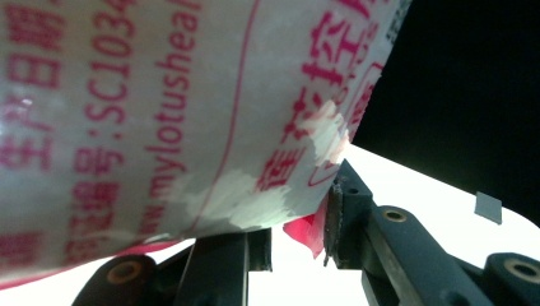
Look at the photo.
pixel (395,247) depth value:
0.060 metres
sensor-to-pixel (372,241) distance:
0.070 metres
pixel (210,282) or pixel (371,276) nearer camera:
pixel (210,282)
